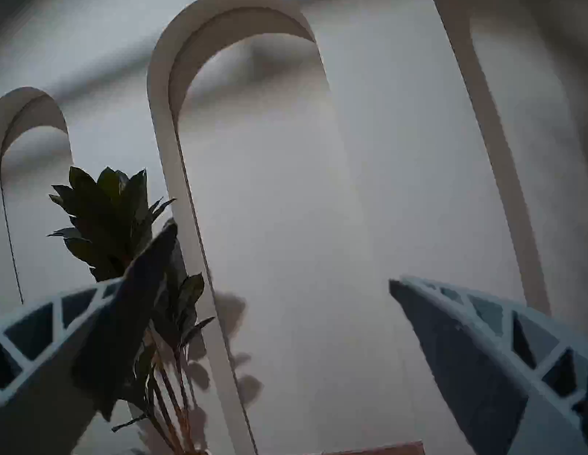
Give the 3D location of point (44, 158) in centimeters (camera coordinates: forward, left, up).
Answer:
(188.1, 145.4, 37.6)

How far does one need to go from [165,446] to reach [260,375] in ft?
1.83

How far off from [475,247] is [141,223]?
1.29m

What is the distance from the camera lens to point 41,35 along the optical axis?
1629mm

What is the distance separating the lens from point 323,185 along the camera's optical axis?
1.59 m

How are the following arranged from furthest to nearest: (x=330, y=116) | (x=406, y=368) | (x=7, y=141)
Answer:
(x=7, y=141)
(x=330, y=116)
(x=406, y=368)

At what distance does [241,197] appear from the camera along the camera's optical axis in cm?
167.7

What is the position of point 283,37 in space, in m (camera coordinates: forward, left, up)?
(1.565, 0.045, 0.891)

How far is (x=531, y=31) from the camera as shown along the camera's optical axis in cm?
134.8

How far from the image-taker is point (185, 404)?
1.52 m

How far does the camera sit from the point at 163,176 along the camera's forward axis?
5.032ft

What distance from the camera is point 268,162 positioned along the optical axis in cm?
163.4

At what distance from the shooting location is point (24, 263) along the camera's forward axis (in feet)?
6.45

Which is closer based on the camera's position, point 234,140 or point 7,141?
point 234,140

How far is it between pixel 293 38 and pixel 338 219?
873mm

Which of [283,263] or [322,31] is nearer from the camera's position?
[322,31]

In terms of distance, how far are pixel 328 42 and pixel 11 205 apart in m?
2.08

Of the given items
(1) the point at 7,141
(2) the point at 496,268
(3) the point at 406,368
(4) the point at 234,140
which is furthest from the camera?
(1) the point at 7,141

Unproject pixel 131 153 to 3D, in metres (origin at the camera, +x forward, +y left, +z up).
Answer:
(1.553, 0.746, 0.328)

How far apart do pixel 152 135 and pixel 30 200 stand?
104.2 centimetres

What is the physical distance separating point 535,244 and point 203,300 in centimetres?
146.0

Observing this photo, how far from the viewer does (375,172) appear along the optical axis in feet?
4.42
